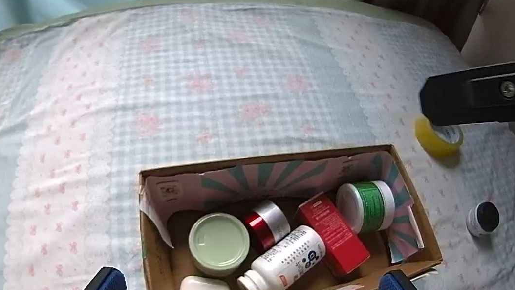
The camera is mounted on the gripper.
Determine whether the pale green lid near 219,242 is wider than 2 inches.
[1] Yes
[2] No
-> 1
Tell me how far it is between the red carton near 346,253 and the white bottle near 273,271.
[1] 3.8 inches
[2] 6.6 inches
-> 1
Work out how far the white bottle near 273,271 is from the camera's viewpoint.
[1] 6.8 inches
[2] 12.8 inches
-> 2
